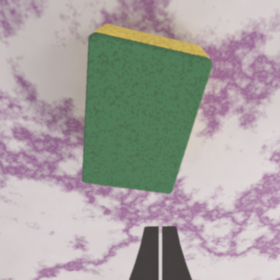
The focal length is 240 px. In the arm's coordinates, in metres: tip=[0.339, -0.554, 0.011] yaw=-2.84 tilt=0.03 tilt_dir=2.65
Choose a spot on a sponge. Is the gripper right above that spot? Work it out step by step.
Sponge: pixel (140, 107)
Where the gripper would land: (158, 130)
Offset right in the picture: about -0.011 m
Offset up in the picture: about 0.016 m
Picture right, in the arm's axes = (cos(yaw), sin(yaw)) = (cos(-2.84), sin(-2.84)) = (-0.955, -0.297)
Picture up, in the arm's axes = (-sin(yaw), cos(yaw)) = (0.297, -0.955)
Move = offset right * picture right + offset up * picture up = -0.011 * (-0.955, -0.297) + 0.016 * (0.297, -0.955) = (0.015, -0.012) m
Goal = tip + move = (0.339, -0.554) + (0.015, -0.012) = (0.354, -0.566) m
Length of the move = sqrt(0.015^2 + (-0.012)^2) = 0.019 m
Lined up (within 0.02 m)? 0.019 < 0.02, so yes
